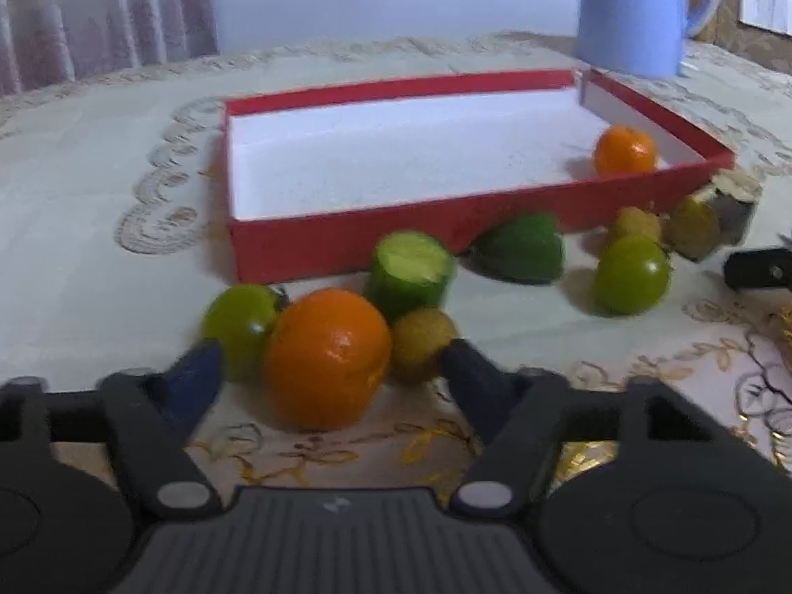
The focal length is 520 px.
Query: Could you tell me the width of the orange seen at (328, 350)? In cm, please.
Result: I'd estimate 3.5 cm.
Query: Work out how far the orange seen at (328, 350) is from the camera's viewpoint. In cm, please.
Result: Its depth is about 13.7 cm.
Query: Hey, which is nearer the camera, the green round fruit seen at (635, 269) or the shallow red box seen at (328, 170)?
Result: Closer: the green round fruit
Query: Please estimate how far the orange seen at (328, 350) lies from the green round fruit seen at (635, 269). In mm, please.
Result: 134 mm
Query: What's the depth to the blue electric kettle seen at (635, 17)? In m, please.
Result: Its depth is about 0.520 m.
